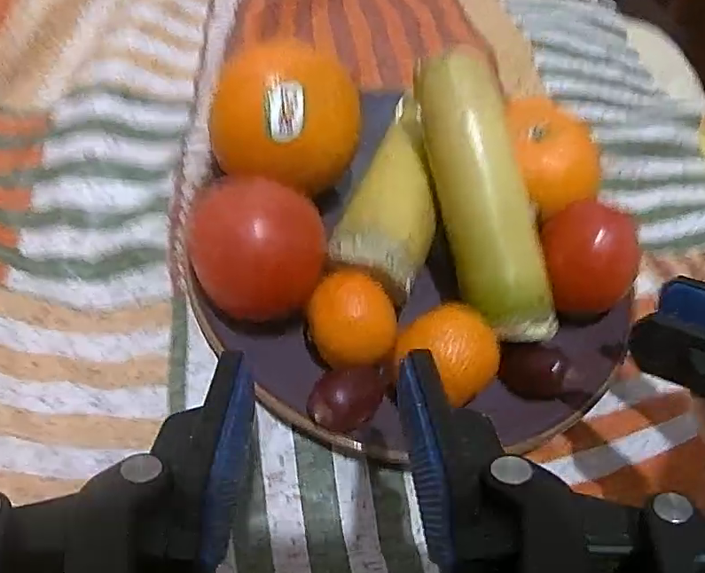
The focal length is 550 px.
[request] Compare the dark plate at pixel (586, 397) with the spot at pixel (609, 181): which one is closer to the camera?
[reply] dark plate at pixel (586, 397)
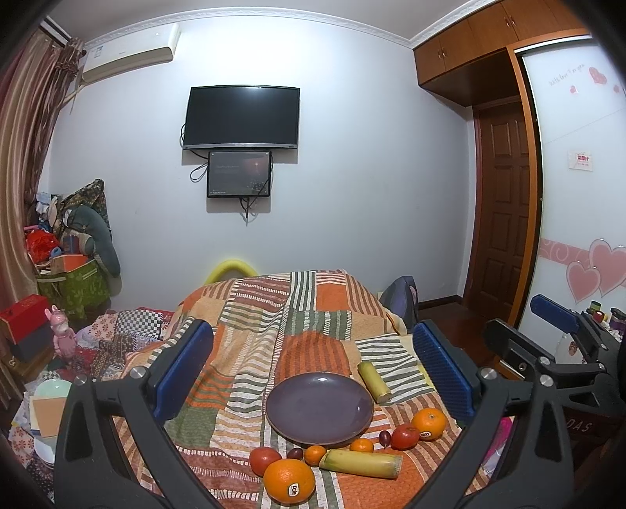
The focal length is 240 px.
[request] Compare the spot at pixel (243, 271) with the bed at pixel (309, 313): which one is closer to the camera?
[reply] bed at pixel (309, 313)
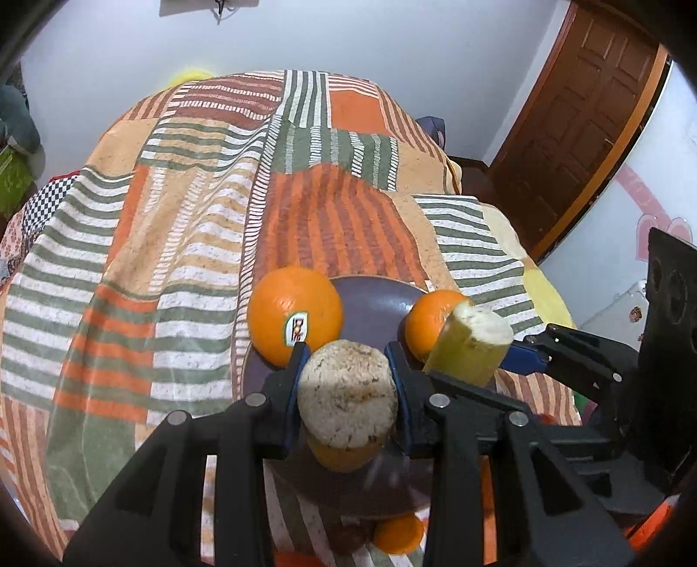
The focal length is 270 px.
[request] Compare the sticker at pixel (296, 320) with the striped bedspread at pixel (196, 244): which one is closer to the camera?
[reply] sticker
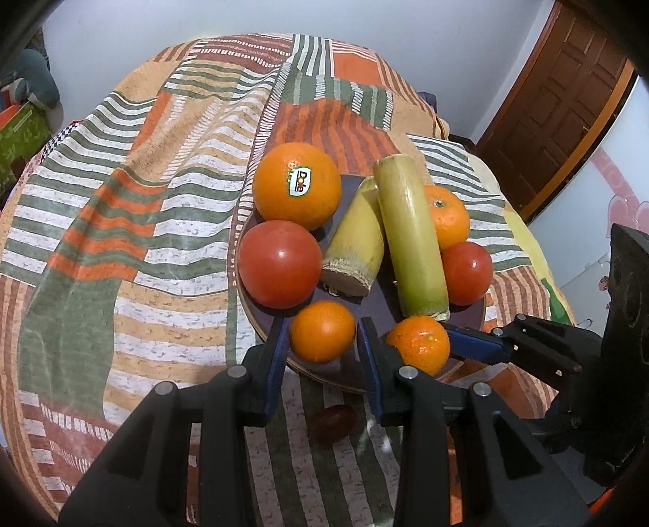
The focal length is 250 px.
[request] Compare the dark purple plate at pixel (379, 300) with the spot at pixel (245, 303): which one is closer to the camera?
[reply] spot at pixel (245, 303)
